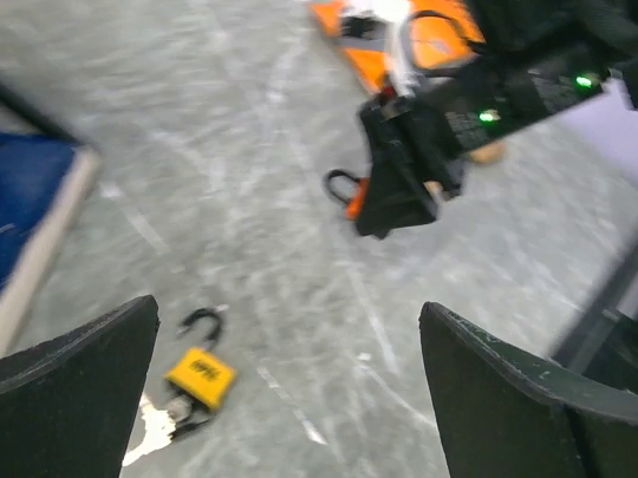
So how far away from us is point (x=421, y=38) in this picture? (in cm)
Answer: about 66.3 centimetres
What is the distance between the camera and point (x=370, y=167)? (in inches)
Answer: about 13.8 inches
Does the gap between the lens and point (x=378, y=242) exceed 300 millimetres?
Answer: yes
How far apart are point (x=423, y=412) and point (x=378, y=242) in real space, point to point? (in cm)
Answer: about 18.1 centimetres
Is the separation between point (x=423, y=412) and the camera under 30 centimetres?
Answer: no
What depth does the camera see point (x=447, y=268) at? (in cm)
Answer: about 51.9 centimetres
